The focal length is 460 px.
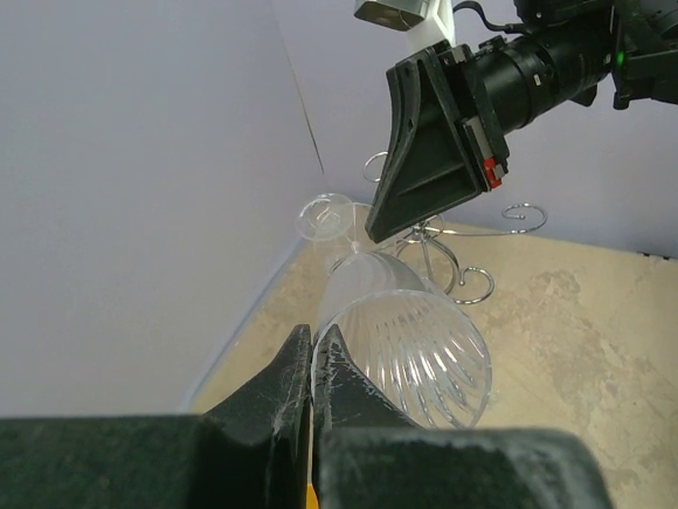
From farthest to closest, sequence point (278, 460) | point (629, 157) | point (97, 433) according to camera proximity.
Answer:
point (629, 157) > point (278, 460) > point (97, 433)

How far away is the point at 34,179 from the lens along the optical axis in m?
0.52

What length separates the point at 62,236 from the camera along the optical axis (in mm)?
563

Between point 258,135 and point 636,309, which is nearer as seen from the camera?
point 636,309

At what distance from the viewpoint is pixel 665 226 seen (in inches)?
30.17

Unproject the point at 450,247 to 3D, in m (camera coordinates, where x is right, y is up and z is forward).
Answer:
(0.220, 0.014, 0.896)

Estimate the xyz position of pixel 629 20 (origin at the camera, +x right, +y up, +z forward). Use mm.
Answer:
(178, 144, 276)

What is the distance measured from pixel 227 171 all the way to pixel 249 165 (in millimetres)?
61

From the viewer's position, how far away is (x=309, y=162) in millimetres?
1011

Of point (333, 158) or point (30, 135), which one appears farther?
point (333, 158)

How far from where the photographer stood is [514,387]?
67.5 cm

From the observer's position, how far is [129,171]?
24.79 inches

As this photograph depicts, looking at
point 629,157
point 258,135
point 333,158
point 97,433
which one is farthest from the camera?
point 333,158

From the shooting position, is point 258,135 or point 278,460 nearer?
point 278,460

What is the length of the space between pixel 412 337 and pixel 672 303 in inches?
29.04

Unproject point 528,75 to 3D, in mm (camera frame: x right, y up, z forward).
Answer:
(122, 115, 291)

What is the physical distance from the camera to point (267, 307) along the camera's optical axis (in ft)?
2.94

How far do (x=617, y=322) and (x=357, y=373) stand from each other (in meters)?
0.76

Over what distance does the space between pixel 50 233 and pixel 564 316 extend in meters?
0.76

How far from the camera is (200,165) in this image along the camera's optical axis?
0.74 m

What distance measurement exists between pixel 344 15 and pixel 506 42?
543mm

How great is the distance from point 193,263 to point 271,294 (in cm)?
19.9

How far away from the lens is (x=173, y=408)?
77.5cm
